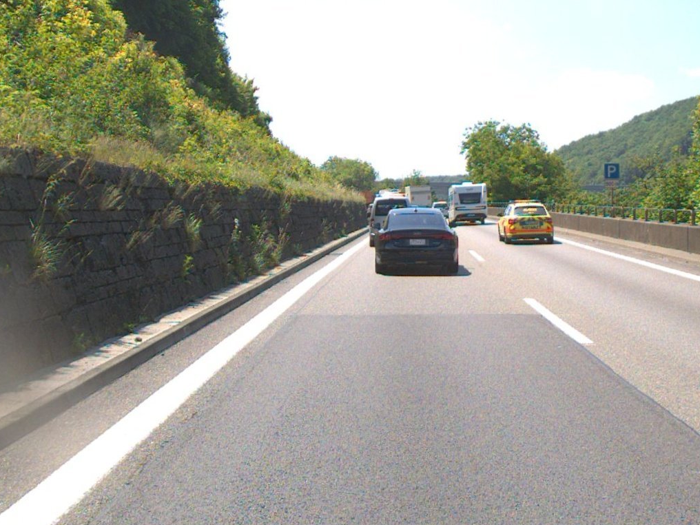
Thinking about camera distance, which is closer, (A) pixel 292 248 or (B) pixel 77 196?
(B) pixel 77 196

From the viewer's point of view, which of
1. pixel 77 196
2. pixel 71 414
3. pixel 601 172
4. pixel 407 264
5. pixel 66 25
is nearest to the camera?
pixel 71 414

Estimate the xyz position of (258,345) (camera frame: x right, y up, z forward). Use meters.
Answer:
(-1.00, -0.87, 12.38)

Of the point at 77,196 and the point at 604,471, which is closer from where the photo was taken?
the point at 604,471

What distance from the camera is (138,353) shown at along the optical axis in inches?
427

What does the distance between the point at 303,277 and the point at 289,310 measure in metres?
7.63

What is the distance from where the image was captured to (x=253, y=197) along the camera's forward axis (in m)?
26.0

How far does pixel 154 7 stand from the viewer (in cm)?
6910

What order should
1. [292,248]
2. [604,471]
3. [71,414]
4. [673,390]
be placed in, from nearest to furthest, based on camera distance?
[604,471] < [71,414] < [673,390] < [292,248]

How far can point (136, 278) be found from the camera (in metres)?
13.4

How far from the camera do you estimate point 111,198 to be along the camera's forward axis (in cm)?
1292

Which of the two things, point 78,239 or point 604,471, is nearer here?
point 604,471

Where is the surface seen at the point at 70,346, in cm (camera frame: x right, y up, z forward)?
(-254, -72, 1034)

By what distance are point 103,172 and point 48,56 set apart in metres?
6.48

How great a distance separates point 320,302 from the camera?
1778 centimetres

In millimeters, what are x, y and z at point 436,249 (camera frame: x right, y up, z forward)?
(1850, 260, 23657)

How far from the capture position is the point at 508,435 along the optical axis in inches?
290

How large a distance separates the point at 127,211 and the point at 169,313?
4.50ft

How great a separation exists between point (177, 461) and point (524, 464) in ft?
6.82

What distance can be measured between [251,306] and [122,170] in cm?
356

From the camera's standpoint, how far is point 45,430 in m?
7.70

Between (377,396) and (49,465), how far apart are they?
2.92 meters

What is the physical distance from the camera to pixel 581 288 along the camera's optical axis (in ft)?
67.1
